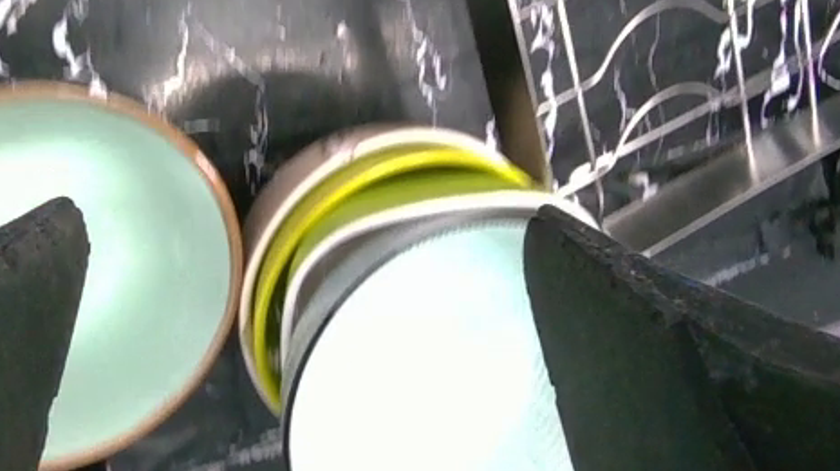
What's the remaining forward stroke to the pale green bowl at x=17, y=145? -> 2.2 in
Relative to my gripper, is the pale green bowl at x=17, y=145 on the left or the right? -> Left
